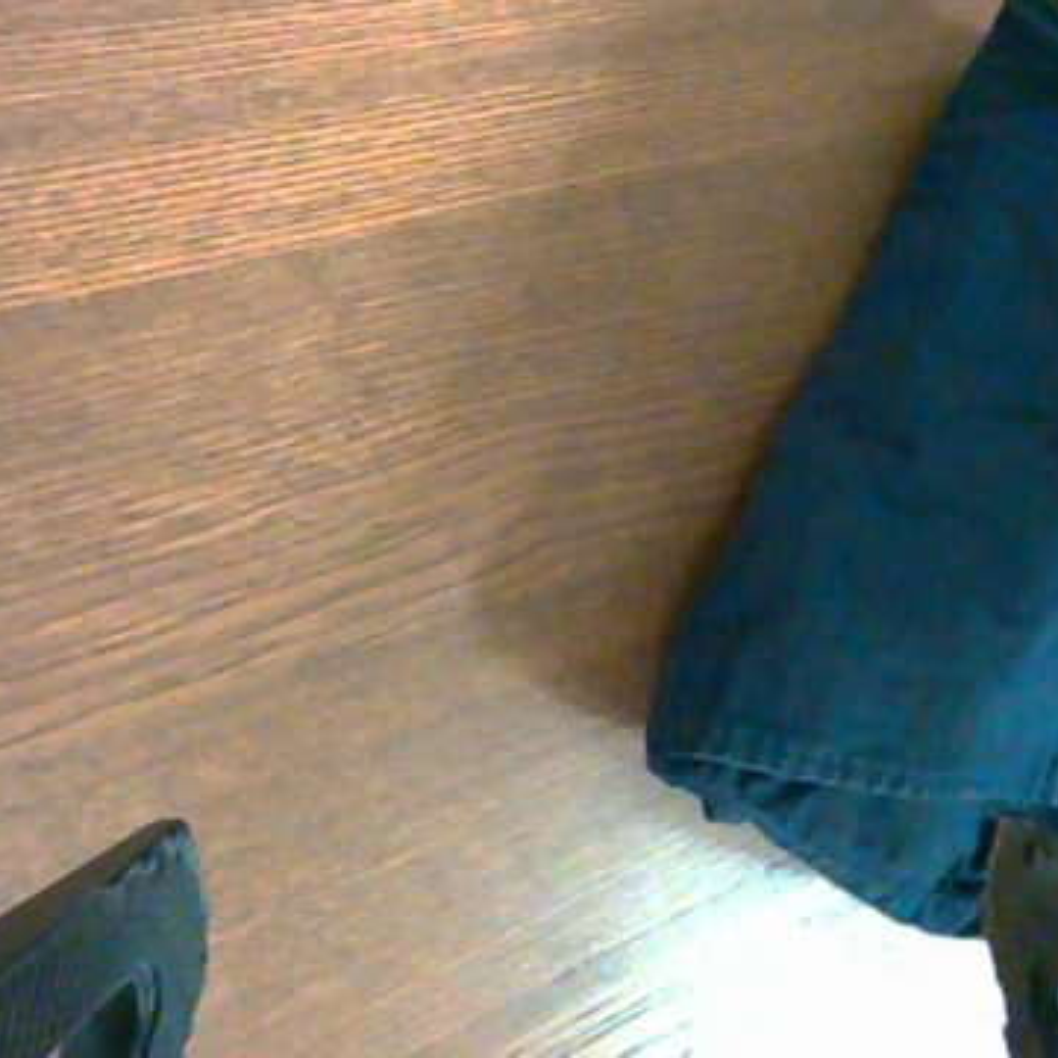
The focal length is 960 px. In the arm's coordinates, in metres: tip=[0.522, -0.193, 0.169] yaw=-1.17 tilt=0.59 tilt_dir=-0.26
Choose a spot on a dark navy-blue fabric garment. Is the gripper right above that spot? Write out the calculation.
Dark navy-blue fabric garment: at (983, 645)
Where the gripper would land: (354, 651)
Offset right in the picture ~ 0.163 m
Offset up in the picture ~ 0.003 m
Picture right, in the arm's axes = (cos(yaw), sin(yaw)) = (cos(-1.17), sin(-1.17)) = (0.390, -0.921)
Picture up, in the arm's axes = (-sin(yaw), cos(yaw)) = (0.921, 0.390)
Move = offset right * picture right + offset up * picture up = 0.163 * (0.390, -0.921) + 0.003 * (0.921, 0.390) = (0.066, -0.149) m
Target = tip + move = (0.522, -0.193) + (0.066, -0.149) = (0.588, -0.342) m
Distance to move = sqrt(0.066**2 + (-0.149)**2) = 0.163 m
Lined up (within 0.02 m)? 0.163 >= 0.02, so no
